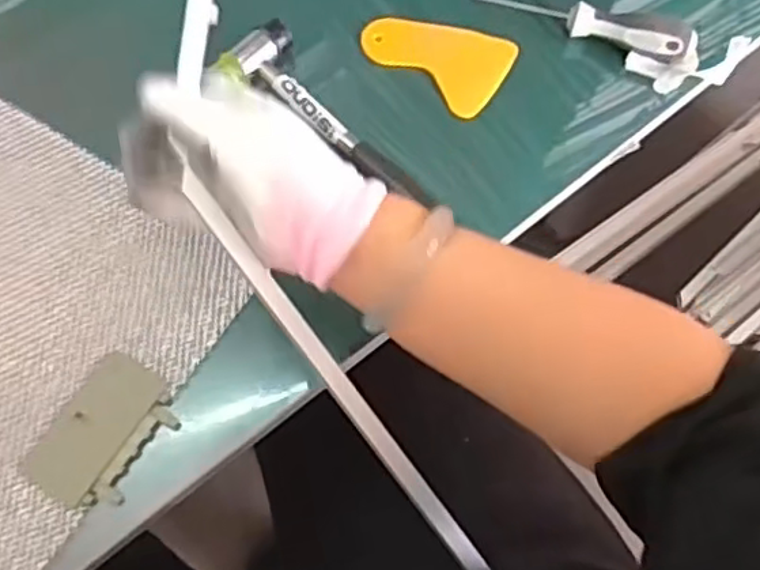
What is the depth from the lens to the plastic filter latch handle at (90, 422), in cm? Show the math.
Edges: (157, 373), (53, 501)
Real size across the view ≈ 9.6 cm
Apparent size = √((157 - 53)² + (501 - 373)²) = 165 px
Focal length ≈ 800 px
Depth = focal length · real size / apparent size = 800 · 9.6 / 165 = 46.5 cm
